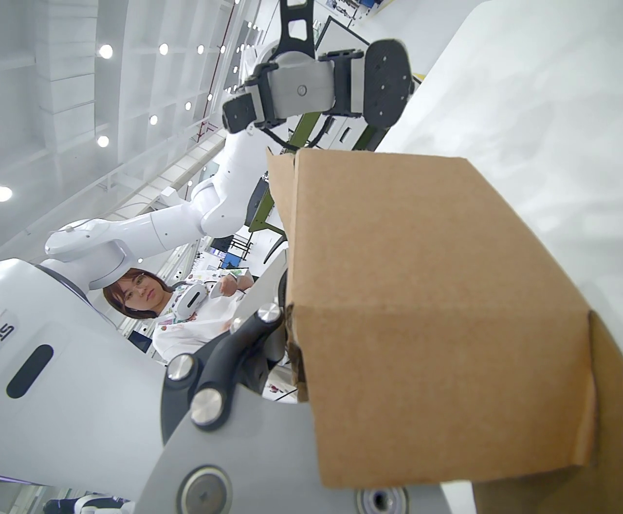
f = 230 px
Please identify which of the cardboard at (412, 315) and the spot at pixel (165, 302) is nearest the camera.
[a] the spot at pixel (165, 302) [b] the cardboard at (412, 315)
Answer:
b
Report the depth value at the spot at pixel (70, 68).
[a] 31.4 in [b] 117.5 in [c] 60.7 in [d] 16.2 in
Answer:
b
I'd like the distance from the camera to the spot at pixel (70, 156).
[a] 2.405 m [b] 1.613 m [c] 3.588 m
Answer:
c
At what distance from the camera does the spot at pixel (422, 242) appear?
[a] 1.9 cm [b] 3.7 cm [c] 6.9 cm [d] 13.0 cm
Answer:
c
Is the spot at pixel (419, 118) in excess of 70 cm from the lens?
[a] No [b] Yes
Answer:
a
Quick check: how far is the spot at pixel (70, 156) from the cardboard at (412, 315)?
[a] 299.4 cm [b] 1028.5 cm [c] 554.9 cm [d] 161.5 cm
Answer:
c
